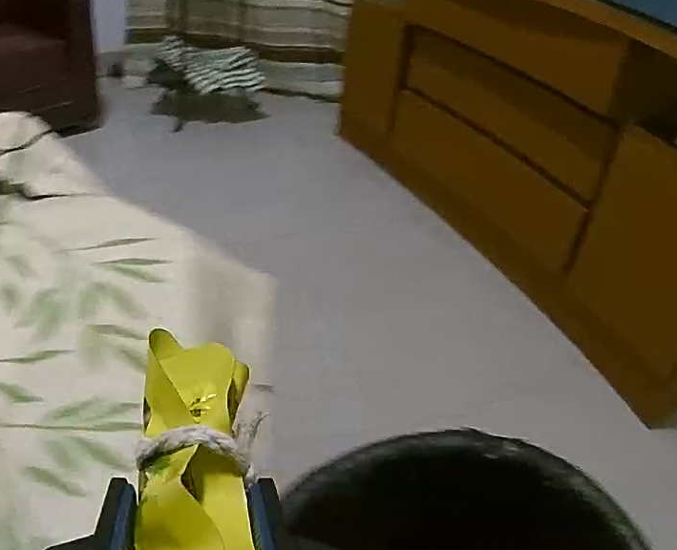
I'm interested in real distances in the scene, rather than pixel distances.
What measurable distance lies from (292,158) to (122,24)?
1058 millimetres

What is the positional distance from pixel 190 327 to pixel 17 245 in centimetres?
10.2

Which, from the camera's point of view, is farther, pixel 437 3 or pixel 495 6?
pixel 437 3

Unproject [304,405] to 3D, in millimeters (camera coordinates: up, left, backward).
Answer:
(-222, 56, -995)

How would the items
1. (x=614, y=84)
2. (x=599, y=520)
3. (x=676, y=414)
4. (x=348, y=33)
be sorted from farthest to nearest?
1. (x=348, y=33)
2. (x=676, y=414)
3. (x=614, y=84)
4. (x=599, y=520)

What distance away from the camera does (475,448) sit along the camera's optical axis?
339mm

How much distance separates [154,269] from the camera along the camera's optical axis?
245 millimetres

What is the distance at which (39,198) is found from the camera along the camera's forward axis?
301mm

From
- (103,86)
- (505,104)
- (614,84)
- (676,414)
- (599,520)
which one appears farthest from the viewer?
(103,86)

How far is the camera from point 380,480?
1.093 feet

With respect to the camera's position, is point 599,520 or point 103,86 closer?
point 599,520

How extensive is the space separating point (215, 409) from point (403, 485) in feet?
0.826

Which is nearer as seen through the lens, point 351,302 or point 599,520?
point 599,520

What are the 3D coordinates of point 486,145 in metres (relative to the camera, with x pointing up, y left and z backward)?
(0.313, -0.366, -1.377)

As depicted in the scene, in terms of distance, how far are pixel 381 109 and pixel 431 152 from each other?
24.2cm

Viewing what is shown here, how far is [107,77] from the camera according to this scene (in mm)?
2251

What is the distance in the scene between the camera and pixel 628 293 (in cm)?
109.2

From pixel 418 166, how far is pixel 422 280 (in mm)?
412

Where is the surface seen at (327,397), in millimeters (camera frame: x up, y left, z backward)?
(-213, 16, -1019)

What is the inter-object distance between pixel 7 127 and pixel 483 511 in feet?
1.484

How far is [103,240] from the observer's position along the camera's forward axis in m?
0.256

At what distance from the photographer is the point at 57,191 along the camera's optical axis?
340 millimetres

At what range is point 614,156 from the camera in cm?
106.0
